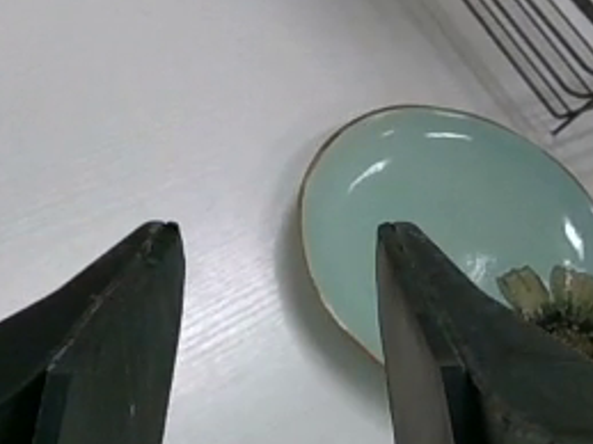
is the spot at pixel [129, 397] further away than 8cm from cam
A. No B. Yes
B. Yes
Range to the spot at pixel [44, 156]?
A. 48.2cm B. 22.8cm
A. 48.2cm
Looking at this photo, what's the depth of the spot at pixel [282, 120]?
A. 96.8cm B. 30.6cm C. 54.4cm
C. 54.4cm
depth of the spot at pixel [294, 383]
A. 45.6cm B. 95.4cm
A. 45.6cm
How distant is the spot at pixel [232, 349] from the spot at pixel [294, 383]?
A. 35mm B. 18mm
A. 35mm
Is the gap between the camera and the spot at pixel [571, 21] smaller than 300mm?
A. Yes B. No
B. No
